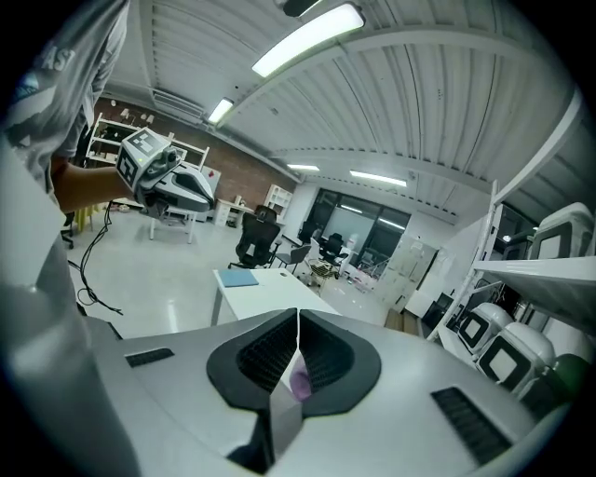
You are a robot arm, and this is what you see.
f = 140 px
The spot at pixel column 359, row 252 — depth?
4.31 m
depth of the spot at pixel column 406, row 290
2.81 m
distance from camera to the spot at pixel column 237, row 167?
4.10 m
Is the spot at pixel column 210, row 143 farther from the camera than the spot at pixel column 314, row 207, or is it the other way around?
the spot at pixel column 314, row 207
i need the depth for the spot at pixel column 277, row 171
5.12 m
